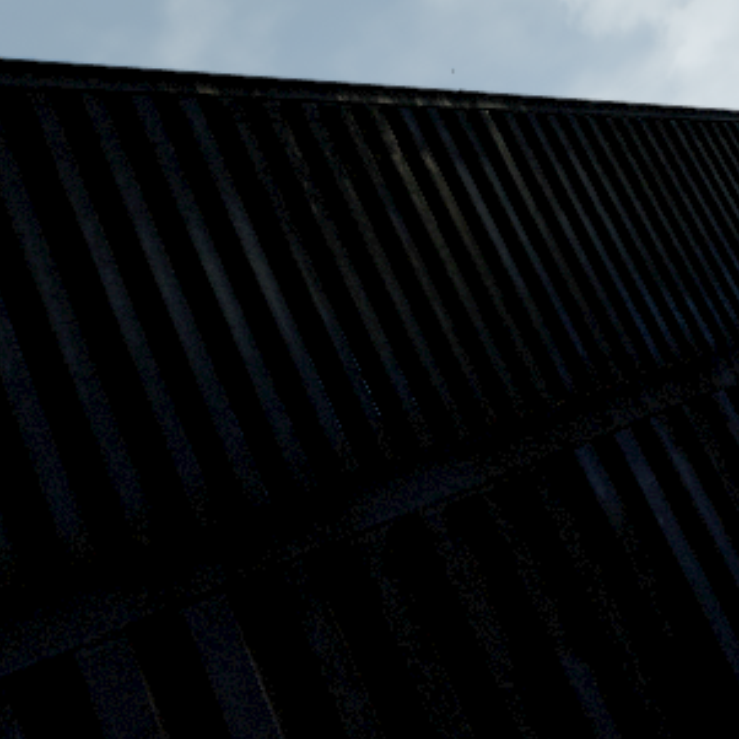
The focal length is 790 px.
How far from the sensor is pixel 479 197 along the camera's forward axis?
6.12 metres

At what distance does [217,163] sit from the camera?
4.94 metres

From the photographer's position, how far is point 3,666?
6.36ft

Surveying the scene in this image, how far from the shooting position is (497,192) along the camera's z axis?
20.6 ft

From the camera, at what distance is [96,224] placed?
4337 millimetres

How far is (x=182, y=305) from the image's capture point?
14.4ft

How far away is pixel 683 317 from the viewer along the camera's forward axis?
6.92 meters

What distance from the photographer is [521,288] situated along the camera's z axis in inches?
232

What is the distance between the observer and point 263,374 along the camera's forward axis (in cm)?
443
